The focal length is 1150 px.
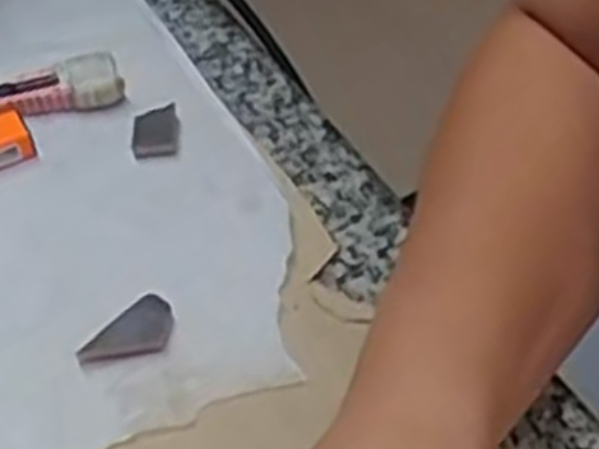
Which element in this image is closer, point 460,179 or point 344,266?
point 460,179

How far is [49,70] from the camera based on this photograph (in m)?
0.491

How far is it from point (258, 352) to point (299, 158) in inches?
3.99

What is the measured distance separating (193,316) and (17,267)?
0.242ft

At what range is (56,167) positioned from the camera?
1.513 feet

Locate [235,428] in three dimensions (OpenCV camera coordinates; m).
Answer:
(-0.020, 0.065, 0.365)

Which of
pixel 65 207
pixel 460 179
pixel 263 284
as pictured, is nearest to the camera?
pixel 460 179

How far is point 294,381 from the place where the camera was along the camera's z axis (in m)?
0.375

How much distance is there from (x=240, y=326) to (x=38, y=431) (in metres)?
0.075

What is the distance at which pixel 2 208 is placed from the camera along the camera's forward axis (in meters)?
0.444

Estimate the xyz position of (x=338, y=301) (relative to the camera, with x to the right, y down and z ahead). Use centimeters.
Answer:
(1.4, 2.7, 40.1)

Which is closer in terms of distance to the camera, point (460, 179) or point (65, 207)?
point (460, 179)

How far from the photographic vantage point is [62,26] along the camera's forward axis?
531mm

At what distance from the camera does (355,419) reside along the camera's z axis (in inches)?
10.98

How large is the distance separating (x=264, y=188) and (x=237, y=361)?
0.085m

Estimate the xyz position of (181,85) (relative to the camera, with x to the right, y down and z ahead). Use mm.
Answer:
(-50, -59, 486)

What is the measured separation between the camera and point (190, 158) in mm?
457

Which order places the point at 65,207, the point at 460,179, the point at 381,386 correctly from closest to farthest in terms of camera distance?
the point at 381,386, the point at 460,179, the point at 65,207

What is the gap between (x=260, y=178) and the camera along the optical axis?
446mm

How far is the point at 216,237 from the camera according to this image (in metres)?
0.426

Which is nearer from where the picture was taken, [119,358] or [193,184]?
[119,358]

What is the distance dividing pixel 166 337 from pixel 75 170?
0.333 ft

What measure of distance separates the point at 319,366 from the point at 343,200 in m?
0.082
